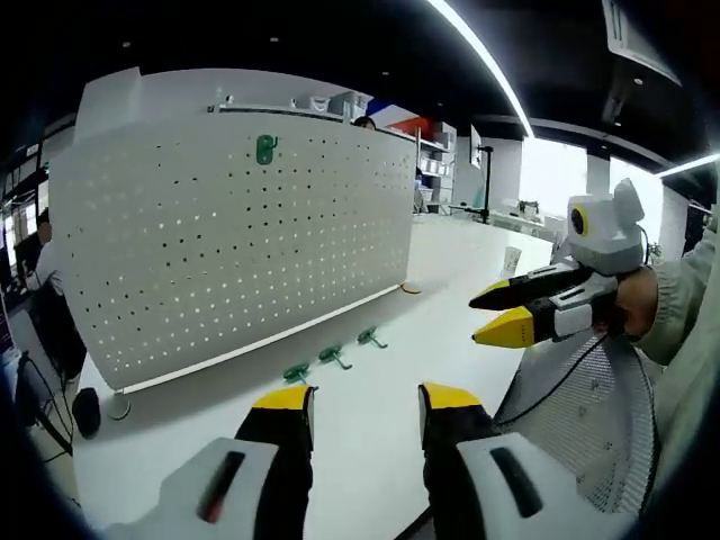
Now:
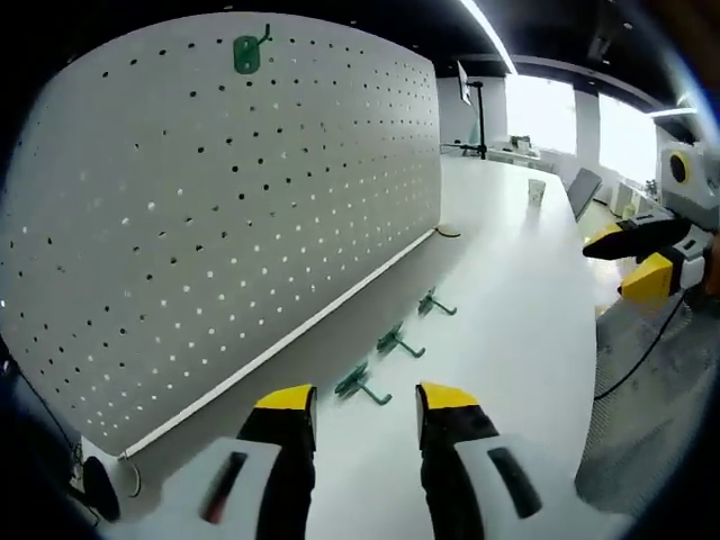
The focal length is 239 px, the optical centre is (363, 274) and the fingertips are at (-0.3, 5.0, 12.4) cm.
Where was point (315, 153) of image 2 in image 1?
[306, 220]
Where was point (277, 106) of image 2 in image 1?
[283, 188]
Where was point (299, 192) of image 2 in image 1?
[288, 246]
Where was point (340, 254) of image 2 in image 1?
[311, 292]
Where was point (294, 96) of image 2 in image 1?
[297, 181]
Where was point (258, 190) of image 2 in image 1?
[259, 241]
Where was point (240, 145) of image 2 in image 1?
[252, 213]
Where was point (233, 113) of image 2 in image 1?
[249, 191]
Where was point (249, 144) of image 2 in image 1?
[258, 212]
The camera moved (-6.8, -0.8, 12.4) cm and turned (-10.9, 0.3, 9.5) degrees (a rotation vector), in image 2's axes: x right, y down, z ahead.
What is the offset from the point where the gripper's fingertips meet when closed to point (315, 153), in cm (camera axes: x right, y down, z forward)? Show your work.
Same point in image 1: (306, 220)
Lens distortion: too large to triangulate
Depth by eye ≈ 21.9 cm
Right of the camera ≈ -5.0 cm
Down from the camera ≈ -12.5 cm
From the fingertips = (right, down, depth) - fingertips = (-5.0, -12.5, 21.9) - (-0.3, 5.0, 12.4) = (-4.7, -17.5, 9.5) cm
If I closed now, would that point be between the fingertips? no
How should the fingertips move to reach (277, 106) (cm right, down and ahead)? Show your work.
Same point in image 1: (283, 188)
Lens distortion: too large to triangulate
Depth by eye ≈ 16.7 cm
Right of the camera ≈ -7.9 cm
Down from the camera ≈ -15.4 cm
From the fingertips = (right, down, depth) - fingertips = (-7.9, -15.4, 16.7) - (-0.3, 5.0, 12.4) = (-7.6, -20.4, 4.3) cm
If I closed now, would that point be between the fingertips? no
